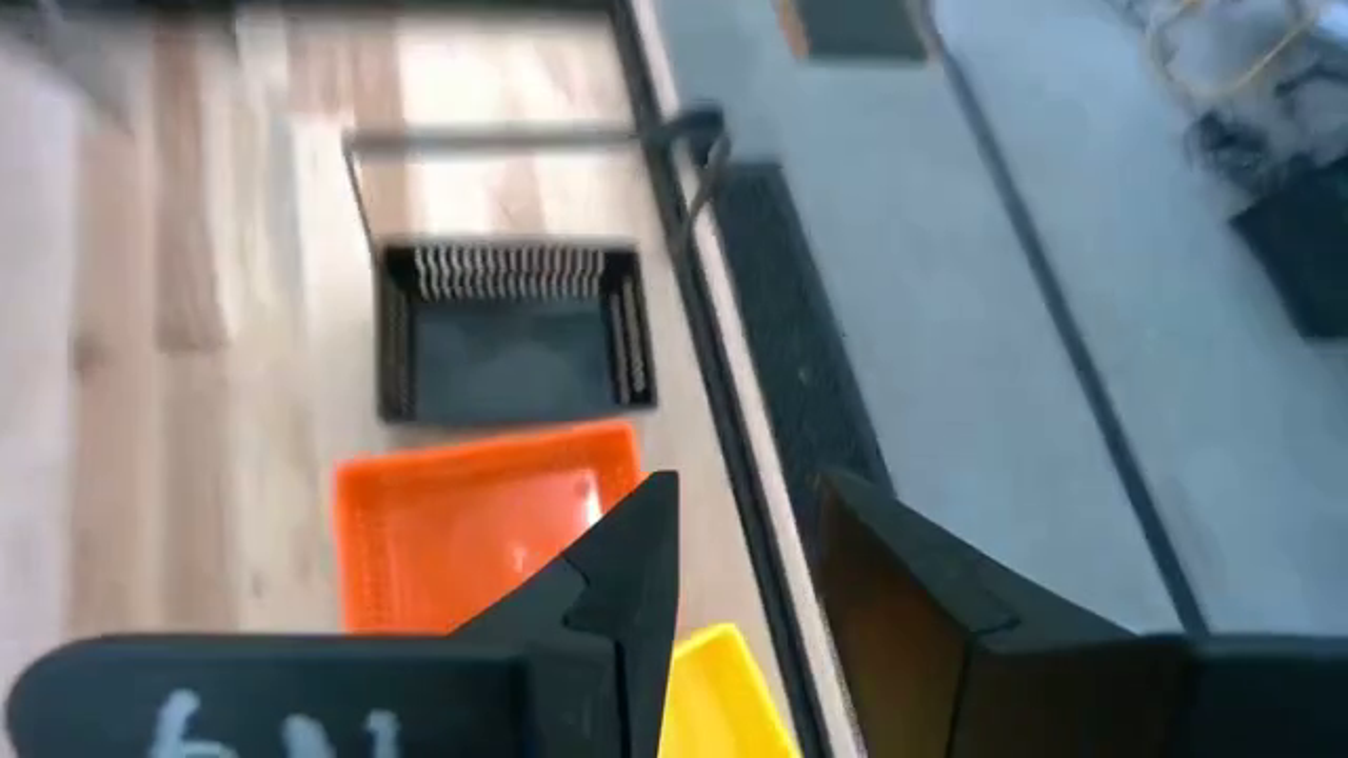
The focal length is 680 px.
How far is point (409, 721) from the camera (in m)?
0.034
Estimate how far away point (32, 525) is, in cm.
38.8
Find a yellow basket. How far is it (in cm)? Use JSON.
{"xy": [723, 723], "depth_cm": 38.4}
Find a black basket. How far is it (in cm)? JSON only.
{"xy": [512, 314], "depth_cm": 46.1}
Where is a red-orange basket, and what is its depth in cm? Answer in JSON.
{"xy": [456, 516], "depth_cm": 39.8}
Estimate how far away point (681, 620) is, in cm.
42.6
